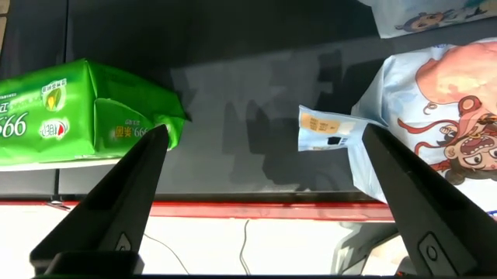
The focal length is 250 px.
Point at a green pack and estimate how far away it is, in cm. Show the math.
Position in the image: (80, 108)
Opposite edges: (86, 60), (93, 158)
Apparent span = √((93 − 86)² + (158 − 60)²) = 98 px
Actual span ≈ 6.4 cm
Distance = focal length × actual span ÷ apparent span = 250 × 6.4 ÷ 98 = 16.3 cm
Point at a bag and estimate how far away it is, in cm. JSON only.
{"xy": [404, 16], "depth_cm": 17.8}
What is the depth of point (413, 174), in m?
0.09
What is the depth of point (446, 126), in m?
0.10
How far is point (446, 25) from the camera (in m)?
0.20
